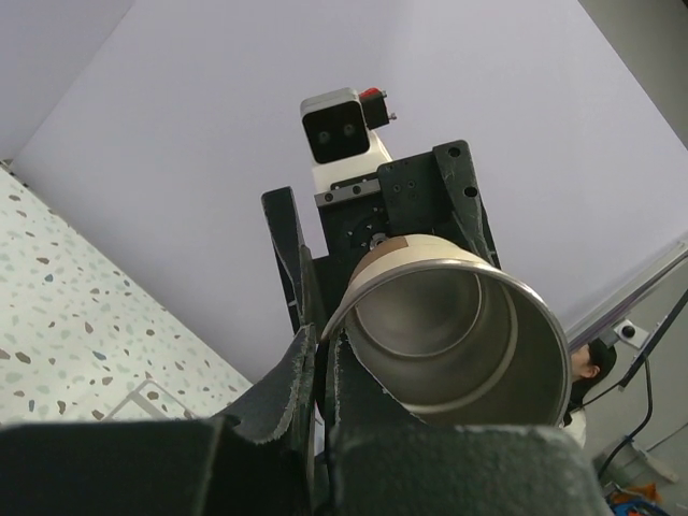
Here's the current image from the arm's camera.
How far into the scene is the point at (654, 29), counting from the camera? Report lengths in metres.
2.034
How far into the scene is the point at (225, 138), counting from the camera? Report lengths in metres.
0.790
How far into the scene is the point at (40, 258), counting from the camera? Report lengths in metres.
0.670
How far into the scene is the point at (283, 398), counting from the camera? Report lengths in metres.
0.084
How far into the scene is the point at (627, 455), counting from the camera? Report lengths in metres.
2.322
How far into the scene is the point at (497, 34), counting from the camera? Report lengths in metres.
0.718
If you measured straight from the point at (497, 34) to the point at (654, 29) with a ruler, what would you get? Report lengths in metres.
1.950
